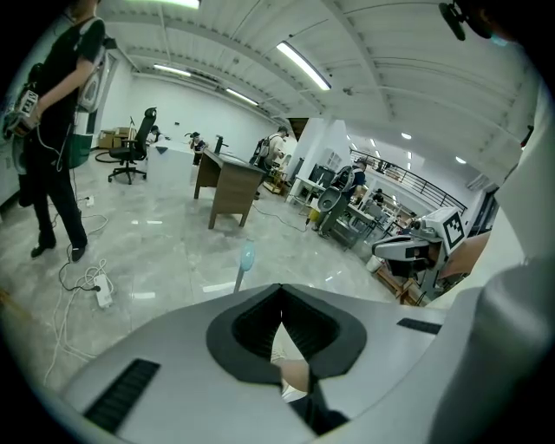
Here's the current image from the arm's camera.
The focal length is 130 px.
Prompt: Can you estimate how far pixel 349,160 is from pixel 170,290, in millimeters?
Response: 6733 millimeters

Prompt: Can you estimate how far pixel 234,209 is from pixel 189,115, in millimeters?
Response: 4645 millimeters

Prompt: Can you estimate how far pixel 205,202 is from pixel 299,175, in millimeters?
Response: 2521 millimeters

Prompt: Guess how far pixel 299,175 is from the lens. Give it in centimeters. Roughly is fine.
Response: 342 centimeters

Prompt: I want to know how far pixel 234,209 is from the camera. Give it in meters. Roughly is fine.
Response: 1.39 meters

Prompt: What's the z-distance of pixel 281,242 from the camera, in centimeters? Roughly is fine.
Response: 168 centimeters

